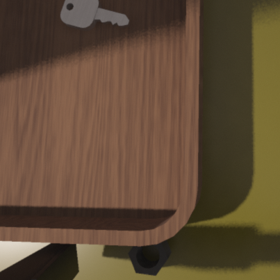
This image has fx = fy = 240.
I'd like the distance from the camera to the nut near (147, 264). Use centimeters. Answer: 11.0 cm
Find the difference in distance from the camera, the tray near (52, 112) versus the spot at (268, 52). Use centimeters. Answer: 3.0 cm
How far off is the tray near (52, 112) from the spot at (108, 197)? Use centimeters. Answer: 5.3 cm
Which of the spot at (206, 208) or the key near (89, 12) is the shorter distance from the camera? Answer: the spot at (206, 208)
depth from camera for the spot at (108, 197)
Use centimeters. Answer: 12.2 cm
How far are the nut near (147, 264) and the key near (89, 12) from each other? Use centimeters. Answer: 12.8 cm
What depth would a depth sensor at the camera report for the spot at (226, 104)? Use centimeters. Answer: 11.1 cm
